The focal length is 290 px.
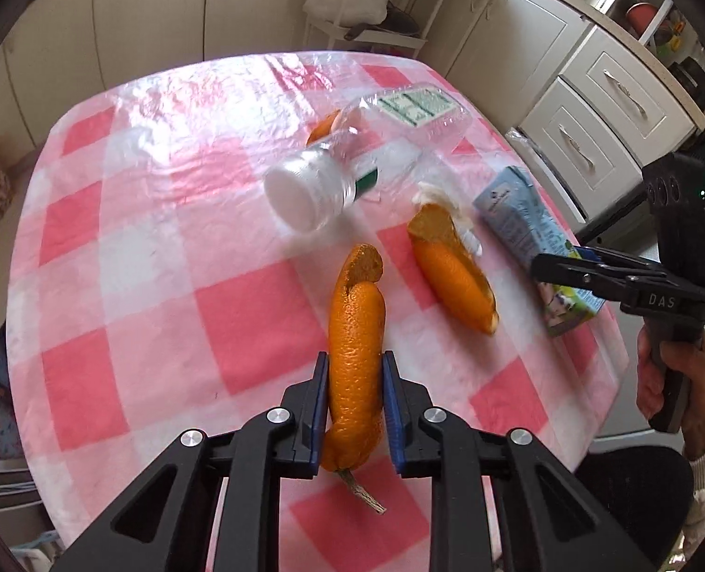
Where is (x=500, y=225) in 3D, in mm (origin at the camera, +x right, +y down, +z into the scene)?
(109, -45, 189)

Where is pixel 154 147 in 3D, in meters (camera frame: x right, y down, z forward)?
(-0.146, -0.103, 0.157)

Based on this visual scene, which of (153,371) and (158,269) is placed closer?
(153,371)

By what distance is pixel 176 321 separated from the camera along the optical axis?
4.73 inches

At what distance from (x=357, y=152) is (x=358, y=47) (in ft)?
3.56

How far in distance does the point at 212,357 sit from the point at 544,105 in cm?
88.0

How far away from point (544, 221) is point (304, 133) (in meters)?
0.19

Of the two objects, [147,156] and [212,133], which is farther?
[212,133]

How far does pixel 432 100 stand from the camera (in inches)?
6.58

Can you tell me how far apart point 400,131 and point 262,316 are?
123 mm

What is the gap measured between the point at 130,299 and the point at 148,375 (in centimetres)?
4.1

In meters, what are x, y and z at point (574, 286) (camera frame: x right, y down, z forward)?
(0.141, 0.000, 0.143)

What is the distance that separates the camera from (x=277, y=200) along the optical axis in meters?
0.14

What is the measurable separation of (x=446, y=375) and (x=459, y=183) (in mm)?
160

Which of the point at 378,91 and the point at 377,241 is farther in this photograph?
the point at 378,91

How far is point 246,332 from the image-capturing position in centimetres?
12.9

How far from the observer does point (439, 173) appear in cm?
21.8

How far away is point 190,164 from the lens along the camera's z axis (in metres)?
0.16

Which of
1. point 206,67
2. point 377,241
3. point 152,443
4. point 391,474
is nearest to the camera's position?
point 152,443

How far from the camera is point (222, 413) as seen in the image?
11.0 centimetres

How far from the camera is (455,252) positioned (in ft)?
0.51

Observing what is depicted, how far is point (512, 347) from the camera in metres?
0.17

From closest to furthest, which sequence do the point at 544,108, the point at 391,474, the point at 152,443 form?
the point at 152,443 < the point at 391,474 < the point at 544,108
